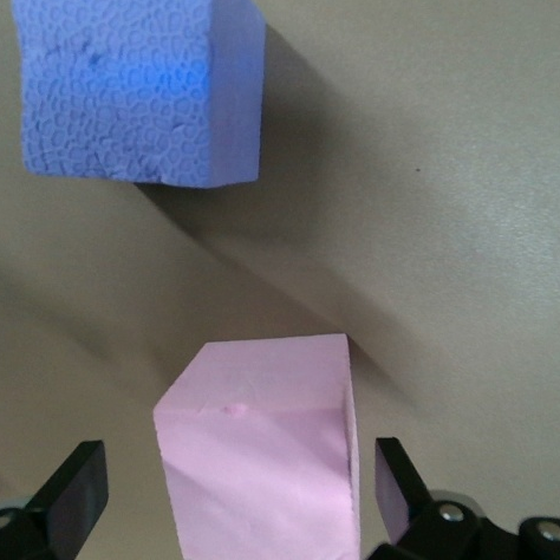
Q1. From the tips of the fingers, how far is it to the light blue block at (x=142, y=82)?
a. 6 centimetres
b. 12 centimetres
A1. b.

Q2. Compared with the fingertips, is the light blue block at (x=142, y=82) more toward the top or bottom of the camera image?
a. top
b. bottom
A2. a.

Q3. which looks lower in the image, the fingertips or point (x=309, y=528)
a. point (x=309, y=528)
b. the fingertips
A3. a.

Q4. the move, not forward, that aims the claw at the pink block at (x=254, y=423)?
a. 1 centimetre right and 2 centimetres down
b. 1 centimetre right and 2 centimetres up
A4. b.

